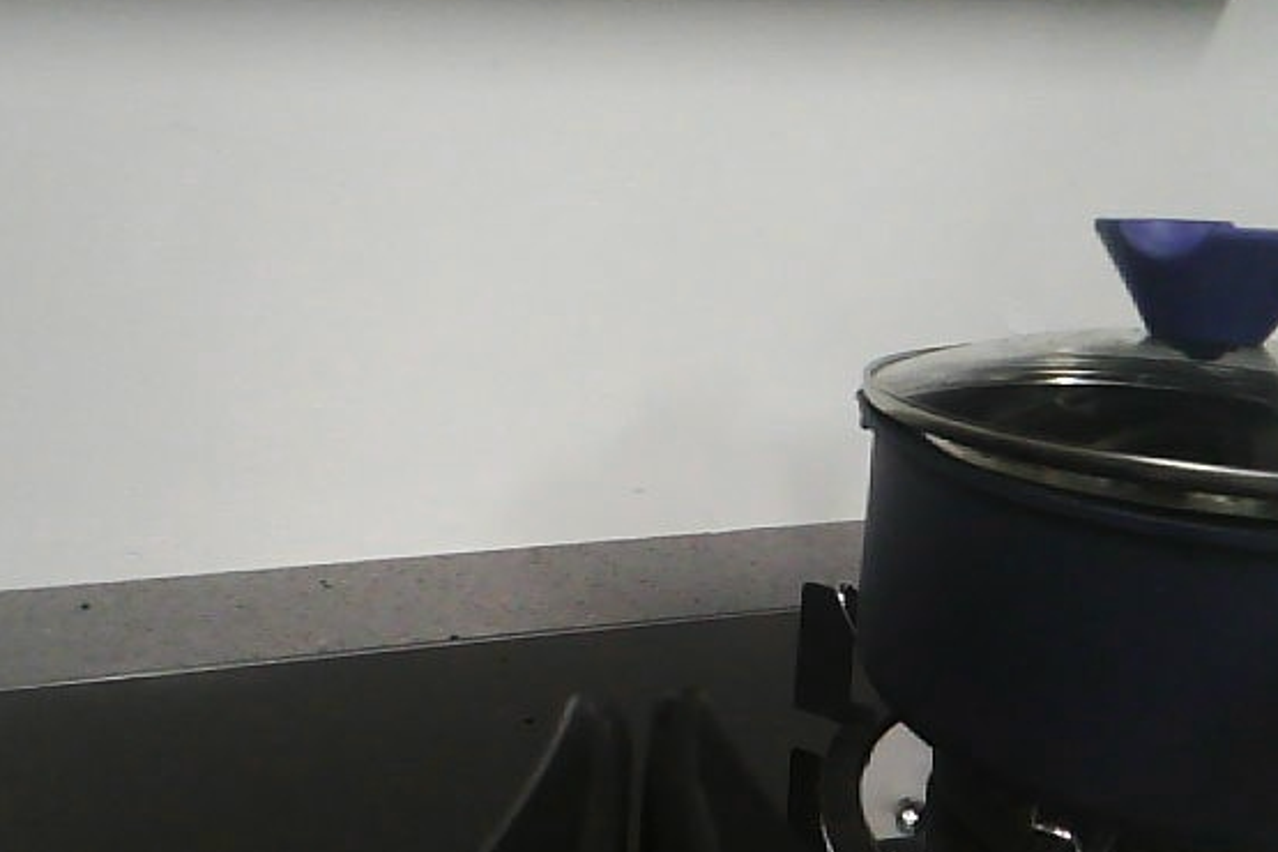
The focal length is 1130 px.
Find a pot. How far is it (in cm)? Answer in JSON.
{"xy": [1117, 569], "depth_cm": 24.9}
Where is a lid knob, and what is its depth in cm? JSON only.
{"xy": [1210, 282], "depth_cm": 27.2}
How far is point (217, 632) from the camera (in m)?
0.485
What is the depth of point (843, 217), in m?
0.551
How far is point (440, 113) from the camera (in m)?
0.494
